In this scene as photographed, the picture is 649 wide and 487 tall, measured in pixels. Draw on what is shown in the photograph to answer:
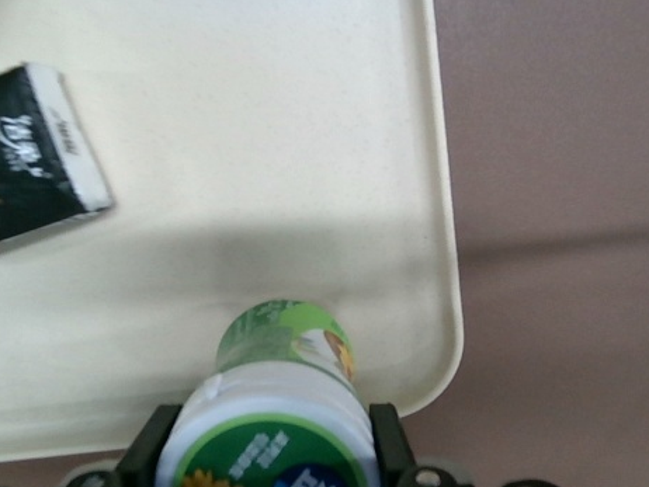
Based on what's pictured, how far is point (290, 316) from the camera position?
18.9cm

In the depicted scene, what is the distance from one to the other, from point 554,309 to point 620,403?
5.2 cm

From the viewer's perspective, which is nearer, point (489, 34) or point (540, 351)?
point (489, 34)

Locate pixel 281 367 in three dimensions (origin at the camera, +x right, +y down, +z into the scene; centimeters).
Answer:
(-1.1, 3.1, 13.5)

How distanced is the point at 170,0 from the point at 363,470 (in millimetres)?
170

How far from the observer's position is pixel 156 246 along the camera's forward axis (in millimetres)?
215

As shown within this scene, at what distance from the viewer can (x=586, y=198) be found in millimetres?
210

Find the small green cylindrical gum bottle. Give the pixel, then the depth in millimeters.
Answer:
(271, 469), 122 millimeters

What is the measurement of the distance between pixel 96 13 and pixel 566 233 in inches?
7.76

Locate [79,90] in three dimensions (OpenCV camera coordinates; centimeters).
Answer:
(-9.3, -5.8, 20.2)

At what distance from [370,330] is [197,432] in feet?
0.365

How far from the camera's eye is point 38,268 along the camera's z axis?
21.8cm

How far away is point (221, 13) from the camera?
195mm

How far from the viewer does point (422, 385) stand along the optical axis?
0.225 metres

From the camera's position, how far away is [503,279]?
0.218m

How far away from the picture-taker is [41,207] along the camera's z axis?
0.182 meters

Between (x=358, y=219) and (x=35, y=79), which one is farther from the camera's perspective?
(x=358, y=219)
